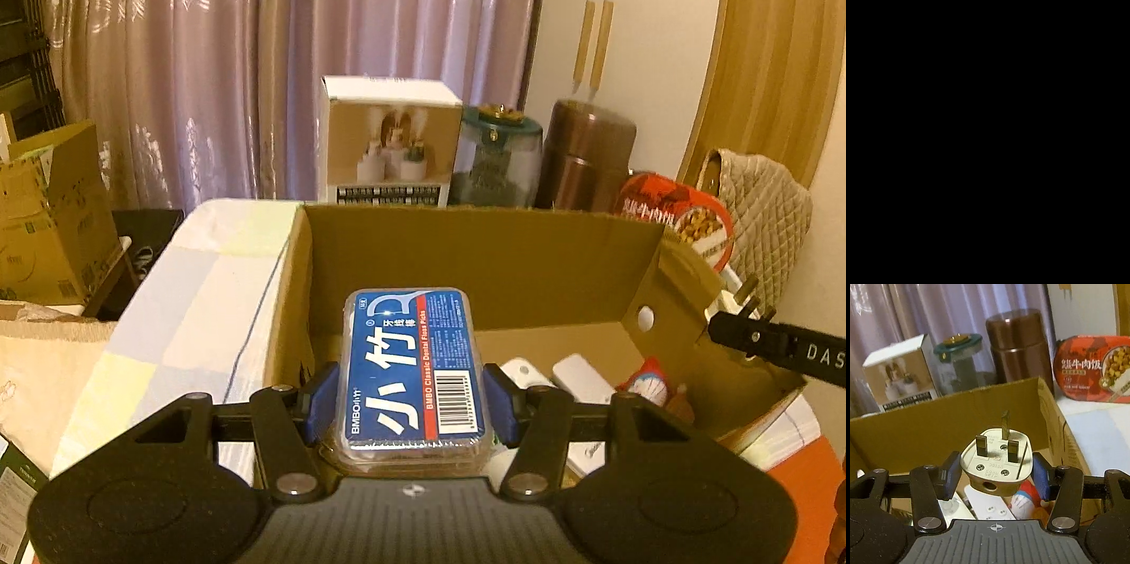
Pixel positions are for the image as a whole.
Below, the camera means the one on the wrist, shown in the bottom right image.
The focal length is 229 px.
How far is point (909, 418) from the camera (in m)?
0.32
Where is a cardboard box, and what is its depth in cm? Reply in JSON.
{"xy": [941, 422], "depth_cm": 32.2}
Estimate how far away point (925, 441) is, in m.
0.34
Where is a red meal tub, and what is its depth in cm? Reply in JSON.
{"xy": [1103, 370], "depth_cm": 40.3}
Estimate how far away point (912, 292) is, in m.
1.14
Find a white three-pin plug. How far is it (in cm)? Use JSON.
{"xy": [996, 462], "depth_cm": 13.2}
